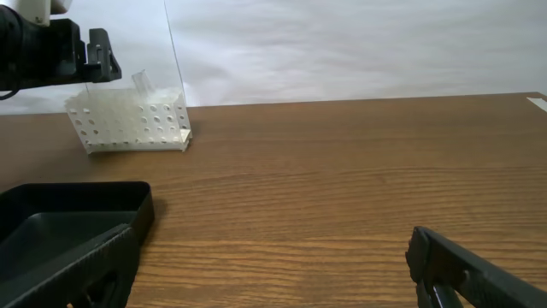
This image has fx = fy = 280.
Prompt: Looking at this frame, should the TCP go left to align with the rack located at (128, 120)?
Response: Yes.

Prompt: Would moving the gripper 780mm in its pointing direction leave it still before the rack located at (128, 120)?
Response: No.

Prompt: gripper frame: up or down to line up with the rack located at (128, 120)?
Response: Down.

